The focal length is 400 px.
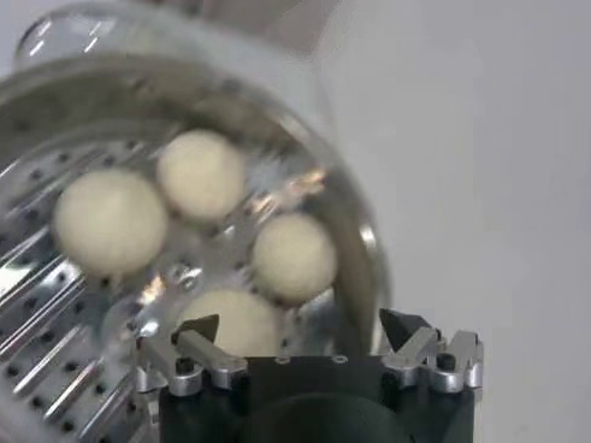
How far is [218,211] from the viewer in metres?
0.322

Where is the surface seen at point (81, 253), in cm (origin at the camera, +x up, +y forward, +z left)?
(-2.1, 25.0, 13.8)

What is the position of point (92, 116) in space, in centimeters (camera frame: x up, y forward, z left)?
(8.3, 30.8, 16.1)

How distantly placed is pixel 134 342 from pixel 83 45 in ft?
1.584

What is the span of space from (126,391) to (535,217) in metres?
0.399

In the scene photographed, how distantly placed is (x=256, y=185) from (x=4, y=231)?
19.9cm

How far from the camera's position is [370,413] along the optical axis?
0.131 metres

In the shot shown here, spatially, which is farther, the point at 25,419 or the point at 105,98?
the point at 105,98

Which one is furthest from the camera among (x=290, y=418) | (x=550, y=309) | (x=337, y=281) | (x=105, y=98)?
(x=550, y=309)

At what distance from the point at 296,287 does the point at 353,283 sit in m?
0.048

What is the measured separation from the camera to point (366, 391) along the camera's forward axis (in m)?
0.146

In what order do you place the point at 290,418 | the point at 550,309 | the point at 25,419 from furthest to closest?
the point at 550,309 → the point at 25,419 → the point at 290,418

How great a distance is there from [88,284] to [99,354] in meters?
0.048

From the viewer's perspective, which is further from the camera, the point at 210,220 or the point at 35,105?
the point at 210,220

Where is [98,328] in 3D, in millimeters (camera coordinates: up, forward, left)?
(-70, 254, 130)

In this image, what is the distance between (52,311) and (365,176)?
490mm

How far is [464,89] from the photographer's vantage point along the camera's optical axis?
0.492 metres

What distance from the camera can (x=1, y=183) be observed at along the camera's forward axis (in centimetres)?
26.7

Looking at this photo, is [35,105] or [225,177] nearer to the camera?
[35,105]

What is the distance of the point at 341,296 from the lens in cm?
33.8

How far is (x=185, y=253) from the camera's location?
0.315 metres

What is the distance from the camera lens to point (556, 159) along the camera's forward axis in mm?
393

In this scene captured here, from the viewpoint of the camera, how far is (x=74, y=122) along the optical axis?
30.1 cm
